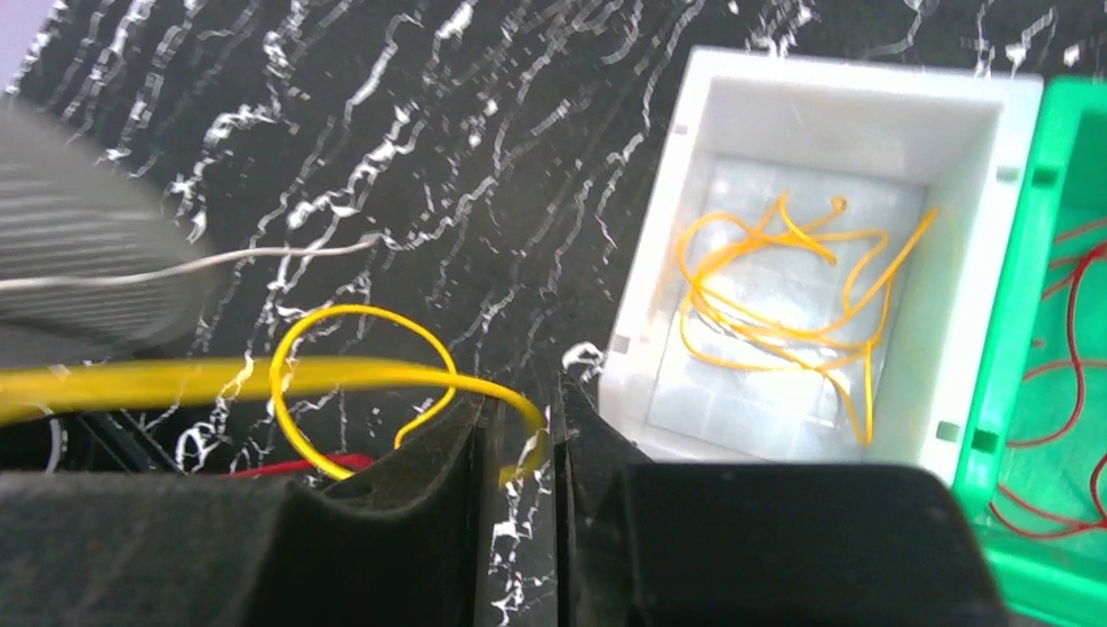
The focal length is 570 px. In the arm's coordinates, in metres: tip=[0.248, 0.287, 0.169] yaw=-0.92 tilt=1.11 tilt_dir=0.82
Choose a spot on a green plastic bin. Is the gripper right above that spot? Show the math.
Green plastic bin: pixel (1051, 571)
Spot straight below the gripper: (631, 410)
Gap right in the image ≈ 0.152 m
Gap up in the image ≈ -0.062 m
Image right, in the arm's axes = (cos(yaw), sin(yaw)) = (cos(-0.92), sin(-0.92)) = (0.606, -0.796)
Image up, in the arm's axes = (-sin(yaw), cos(yaw)) = (0.796, 0.606)
Move = gap right * image right + gap up * image up = 0.152 * (0.606, -0.796) + (-0.062) * (0.796, 0.606) = (0.043, -0.159) m
Goal = tip + move = (0.248, 0.287) + (0.043, -0.159) = (0.291, 0.128) m
Distance to move = sqrt(0.043^2 + (-0.159)^2) = 0.165 m
Lined up (within 0.02 m)? 0.165 >= 0.02, so no
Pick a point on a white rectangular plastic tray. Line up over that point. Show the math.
White rectangular plastic tray: pixel (897, 137)
Spot straight below the gripper: (631, 410)
Gap right in the image ≈ 0.123 m
Gap up in the image ≈ 0.104 m
Image right, in the arm's axes = (cos(yaw), sin(yaw)) = (cos(-0.92), sin(-0.92)) = (0.606, -0.796)
Image up, in the arm's axes = (-sin(yaw), cos(yaw)) = (0.796, 0.606)
Move = gap right * image right + gap up * image up = 0.123 * (0.606, -0.796) + 0.104 * (0.796, 0.606) = (0.157, -0.035) m
Goal = tip + move = (0.248, 0.287) + (0.157, -0.035) = (0.405, 0.252) m
Distance to move = sqrt(0.157^2 + (-0.035)^2) = 0.161 m
Lined up already (within 0.02 m)? 0.161 >= 0.02, so no
